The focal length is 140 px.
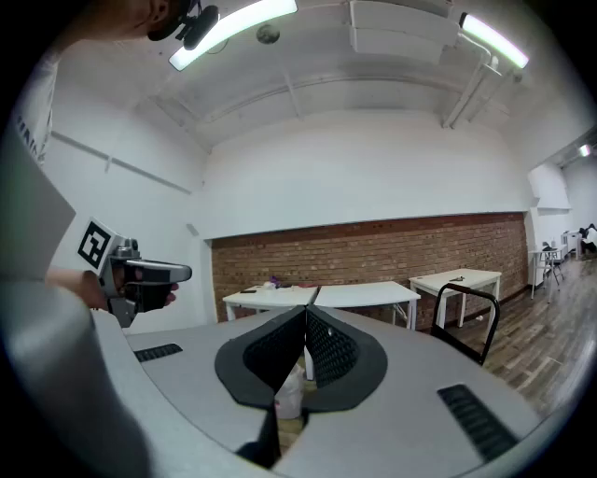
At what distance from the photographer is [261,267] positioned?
173.2 cm

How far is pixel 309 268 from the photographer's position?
1590 mm

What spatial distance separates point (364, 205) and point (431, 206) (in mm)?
784

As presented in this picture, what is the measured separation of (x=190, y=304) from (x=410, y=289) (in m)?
2.83

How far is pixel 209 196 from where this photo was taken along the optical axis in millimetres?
1913

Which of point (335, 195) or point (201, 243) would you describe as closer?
point (335, 195)

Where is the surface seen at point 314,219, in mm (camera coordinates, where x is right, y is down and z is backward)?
(123, -196, -1494)

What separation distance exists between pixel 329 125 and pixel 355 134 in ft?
1.25

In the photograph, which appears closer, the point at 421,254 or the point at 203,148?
the point at 421,254

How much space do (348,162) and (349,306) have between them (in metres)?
1.47

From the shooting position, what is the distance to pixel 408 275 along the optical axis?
1.32m

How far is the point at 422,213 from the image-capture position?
1.24m

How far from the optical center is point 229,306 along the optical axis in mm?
1148

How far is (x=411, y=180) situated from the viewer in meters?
1.29

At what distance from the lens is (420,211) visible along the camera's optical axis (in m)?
1.24

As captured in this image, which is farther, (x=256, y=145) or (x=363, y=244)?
(x=256, y=145)

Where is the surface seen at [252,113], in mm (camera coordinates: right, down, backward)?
(-738, -1809, -1588)
